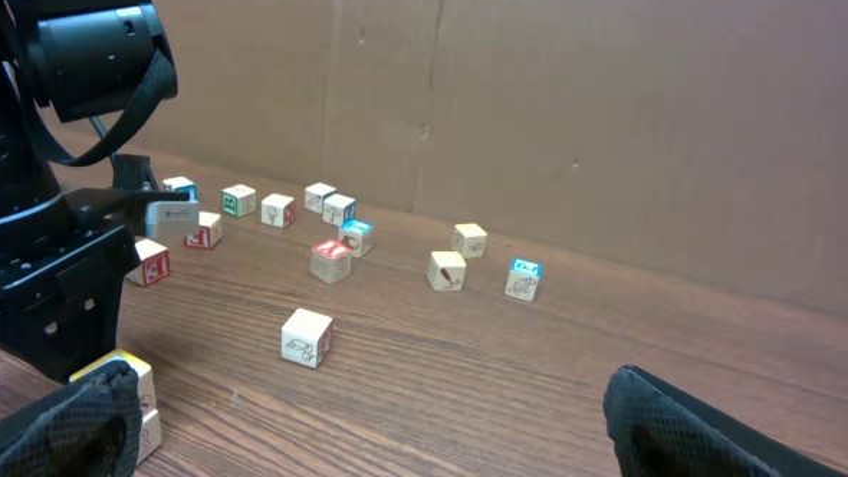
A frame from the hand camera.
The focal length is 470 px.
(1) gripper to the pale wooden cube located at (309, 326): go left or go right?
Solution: left
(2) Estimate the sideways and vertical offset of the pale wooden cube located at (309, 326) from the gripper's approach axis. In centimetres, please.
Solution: 5.8cm left / 15.4cm down
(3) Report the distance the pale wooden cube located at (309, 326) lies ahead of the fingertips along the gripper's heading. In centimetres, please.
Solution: ~21.8cm
